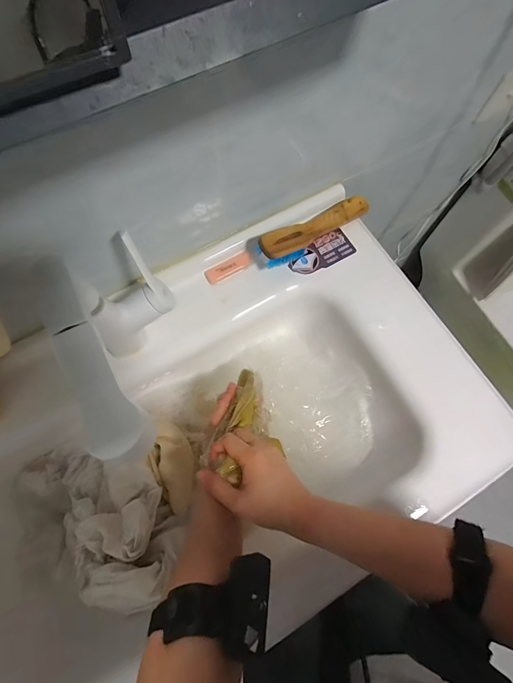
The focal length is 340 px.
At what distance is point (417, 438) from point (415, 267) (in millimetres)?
1015

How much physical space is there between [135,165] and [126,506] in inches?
16.65

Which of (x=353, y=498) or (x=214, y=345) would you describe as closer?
(x=353, y=498)

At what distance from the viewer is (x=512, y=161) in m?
0.77

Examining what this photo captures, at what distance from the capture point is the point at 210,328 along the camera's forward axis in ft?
1.93

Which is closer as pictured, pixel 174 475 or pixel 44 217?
pixel 44 217

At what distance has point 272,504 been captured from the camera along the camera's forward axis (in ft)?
1.12

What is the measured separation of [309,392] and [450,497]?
9.51 inches

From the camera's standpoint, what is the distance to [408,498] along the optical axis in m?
0.48

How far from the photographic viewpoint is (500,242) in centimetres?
91.7

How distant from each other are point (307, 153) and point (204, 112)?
0.24m

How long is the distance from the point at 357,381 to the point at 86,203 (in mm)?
451

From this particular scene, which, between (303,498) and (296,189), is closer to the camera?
(303,498)

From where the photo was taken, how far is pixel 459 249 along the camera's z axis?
3.386ft

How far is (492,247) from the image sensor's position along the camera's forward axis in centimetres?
94.2

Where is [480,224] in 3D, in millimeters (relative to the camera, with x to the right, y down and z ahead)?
(603, -314, 925)

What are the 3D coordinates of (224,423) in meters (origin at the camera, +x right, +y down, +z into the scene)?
(-0.040, 0.103, 0.430)

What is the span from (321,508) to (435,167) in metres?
0.73

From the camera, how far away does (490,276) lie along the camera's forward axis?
99.8cm

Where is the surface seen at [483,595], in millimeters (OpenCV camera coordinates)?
(184, 205, 277)

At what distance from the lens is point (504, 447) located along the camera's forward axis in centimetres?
47.6
